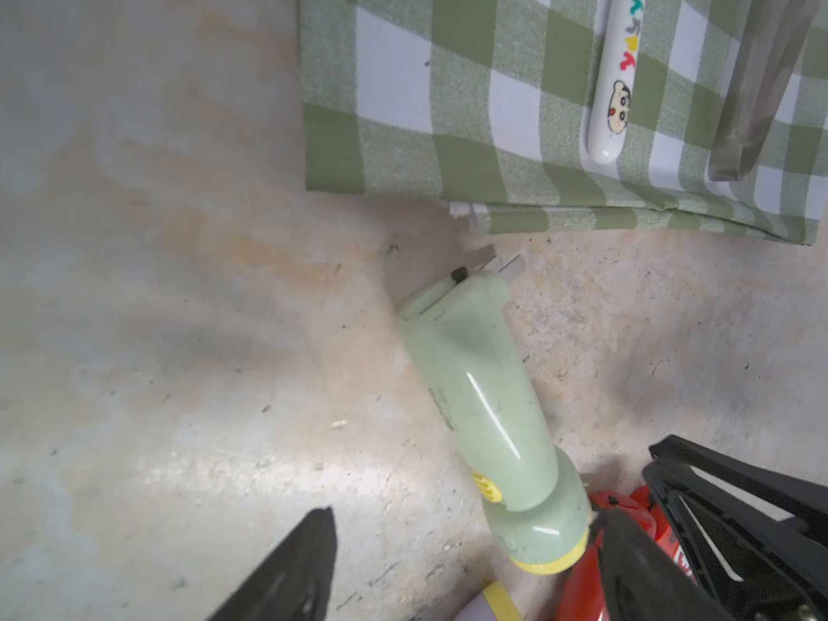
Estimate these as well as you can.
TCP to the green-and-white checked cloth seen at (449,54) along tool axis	3 inches.
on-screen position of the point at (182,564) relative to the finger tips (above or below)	Below.
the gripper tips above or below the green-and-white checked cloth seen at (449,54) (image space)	Below.
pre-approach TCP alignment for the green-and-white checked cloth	0 inches to the left; 4 inches up.
